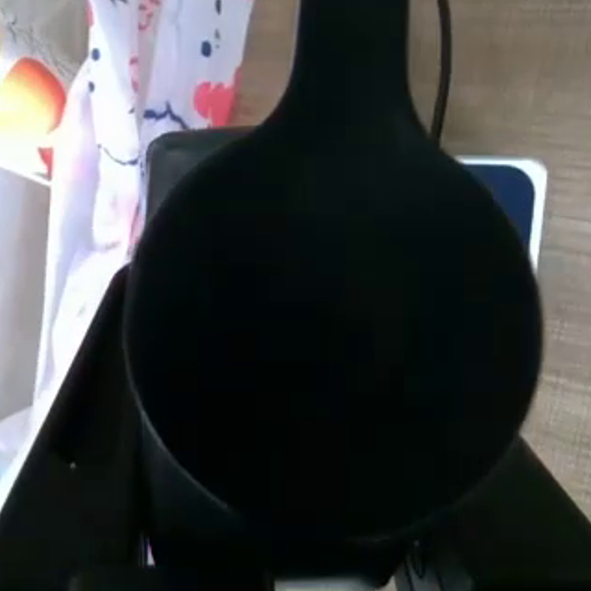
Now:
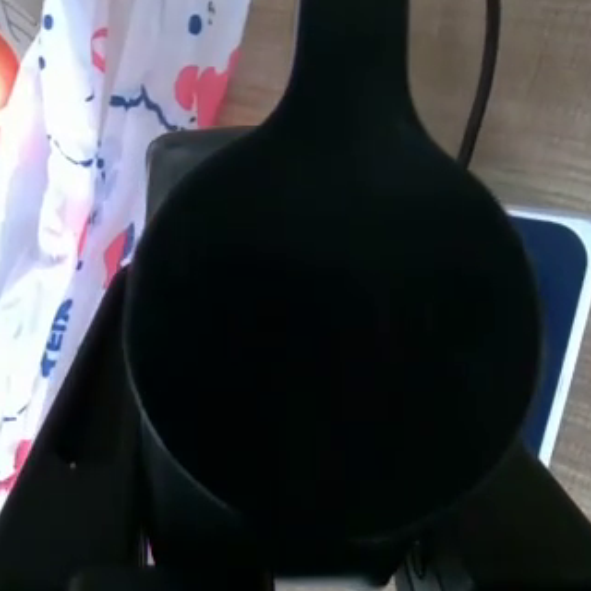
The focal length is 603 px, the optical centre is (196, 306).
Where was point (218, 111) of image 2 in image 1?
[228, 119]
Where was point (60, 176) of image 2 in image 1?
[110, 176]
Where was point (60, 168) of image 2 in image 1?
[109, 170]
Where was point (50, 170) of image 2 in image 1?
[102, 172]
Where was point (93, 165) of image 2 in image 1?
[137, 164]
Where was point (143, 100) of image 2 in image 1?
[168, 113]
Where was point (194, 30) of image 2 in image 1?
[206, 53]
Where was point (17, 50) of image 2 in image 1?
[64, 83]
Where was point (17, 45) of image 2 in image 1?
[63, 78]
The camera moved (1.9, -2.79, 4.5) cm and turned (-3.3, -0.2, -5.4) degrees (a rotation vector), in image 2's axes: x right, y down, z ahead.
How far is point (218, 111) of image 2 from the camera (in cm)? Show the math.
Match in image 1: (228, 119)
Lens distortion: small
Without the rotation = (228, 119) rotated by (3.3, 0.2, 5.4) degrees = (250, 84)
Shift in x = 250 − 218 = 32 px
Pixels from centre = 250 − 196 = 54 px
Depth = (focal length × move right − pixels from centre × move ahead) ÷ shift = (603 × 1.9 − 54 × 4.5) ÷ 32 = (1145.7 − 243) ÷ 32 = 902.7 ÷ 32 = 28.2 cm
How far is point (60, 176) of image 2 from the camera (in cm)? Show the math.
Match in image 1: (110, 176)
Lens distortion: small
Without the rotation = (110, 176) rotated by (3.3, 0.2, 5.4) degrees = (125, 132)
Shift in x = 125 − 60 = 65 px
Pixels from centre = 125 − 196 = -71 px
Depth = (focal length × move right − pixels from centre × move ahead) ÷ shift = (603 × 1.9 − (-71) × 4.5) ÷ 65 = (1145.7 − (-319.5)) ÷ 65 = 1465.2 ÷ 65 = 22.5 cm
